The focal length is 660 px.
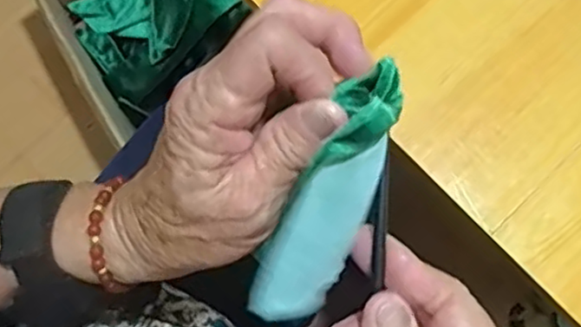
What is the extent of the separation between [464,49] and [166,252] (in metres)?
0.23

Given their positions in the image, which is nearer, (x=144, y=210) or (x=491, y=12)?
(x=144, y=210)

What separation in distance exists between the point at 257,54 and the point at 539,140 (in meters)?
0.22

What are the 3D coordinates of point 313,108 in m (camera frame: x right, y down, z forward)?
(0.009, -0.022, 0.267)

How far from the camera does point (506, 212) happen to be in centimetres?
38.7

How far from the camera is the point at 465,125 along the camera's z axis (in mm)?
400

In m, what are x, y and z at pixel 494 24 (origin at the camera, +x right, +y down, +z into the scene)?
(0.129, -0.087, 0.418)

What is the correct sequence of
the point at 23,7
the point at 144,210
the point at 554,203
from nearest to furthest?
the point at 144,210 < the point at 554,203 < the point at 23,7

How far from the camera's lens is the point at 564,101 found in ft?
1.34

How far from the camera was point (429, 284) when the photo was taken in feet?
0.90

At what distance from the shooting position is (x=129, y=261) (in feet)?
0.95

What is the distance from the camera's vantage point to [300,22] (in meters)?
0.28

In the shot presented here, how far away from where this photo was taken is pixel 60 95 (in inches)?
36.79

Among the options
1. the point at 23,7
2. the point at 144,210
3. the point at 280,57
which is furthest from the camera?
the point at 23,7

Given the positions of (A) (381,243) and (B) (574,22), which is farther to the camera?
(B) (574,22)

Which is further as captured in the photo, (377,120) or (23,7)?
(23,7)

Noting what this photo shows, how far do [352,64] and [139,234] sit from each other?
0.12 m

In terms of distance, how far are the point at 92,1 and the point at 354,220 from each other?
2.080 feet

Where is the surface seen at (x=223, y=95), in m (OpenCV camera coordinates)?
(-0.026, -0.026, 0.258)

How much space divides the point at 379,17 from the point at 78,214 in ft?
0.73

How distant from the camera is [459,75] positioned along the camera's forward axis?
0.41 m

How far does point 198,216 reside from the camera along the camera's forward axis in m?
0.27

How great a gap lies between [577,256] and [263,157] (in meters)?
0.22
